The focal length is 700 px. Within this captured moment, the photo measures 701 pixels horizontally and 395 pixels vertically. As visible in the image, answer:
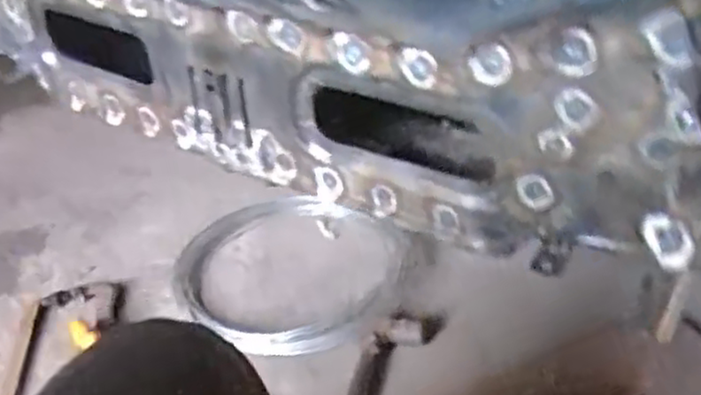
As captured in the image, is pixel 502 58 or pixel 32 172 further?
pixel 32 172

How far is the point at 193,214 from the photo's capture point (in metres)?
1.298

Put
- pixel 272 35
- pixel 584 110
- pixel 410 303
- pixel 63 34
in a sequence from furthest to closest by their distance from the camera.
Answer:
pixel 410 303
pixel 63 34
pixel 272 35
pixel 584 110

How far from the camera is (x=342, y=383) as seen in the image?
0.979 m

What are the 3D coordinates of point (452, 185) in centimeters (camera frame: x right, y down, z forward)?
(9.5, -1.1, 65.0)

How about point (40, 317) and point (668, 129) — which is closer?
point (668, 129)

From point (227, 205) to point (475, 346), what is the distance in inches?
22.15

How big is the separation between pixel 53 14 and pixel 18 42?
0.357 ft

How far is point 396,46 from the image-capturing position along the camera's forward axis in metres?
0.605

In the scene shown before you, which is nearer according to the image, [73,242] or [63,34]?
[63,34]

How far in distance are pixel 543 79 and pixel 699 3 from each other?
0.164m

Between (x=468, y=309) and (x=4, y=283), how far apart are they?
755 millimetres

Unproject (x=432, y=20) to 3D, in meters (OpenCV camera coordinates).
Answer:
(0.060, -0.130, 0.517)

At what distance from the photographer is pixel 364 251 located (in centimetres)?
121.1

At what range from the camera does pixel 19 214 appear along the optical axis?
1302mm

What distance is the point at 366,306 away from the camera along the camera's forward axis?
42.29 inches

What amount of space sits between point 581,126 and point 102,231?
3.025 feet

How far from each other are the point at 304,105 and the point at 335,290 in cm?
53.0

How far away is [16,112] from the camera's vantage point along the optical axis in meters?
1.672

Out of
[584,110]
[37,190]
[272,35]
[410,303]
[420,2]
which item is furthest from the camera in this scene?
[37,190]

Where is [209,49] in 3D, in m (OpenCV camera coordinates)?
(-0.147, -0.155, 0.744)

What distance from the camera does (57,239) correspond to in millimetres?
1234

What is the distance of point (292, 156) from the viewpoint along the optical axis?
75.9 cm
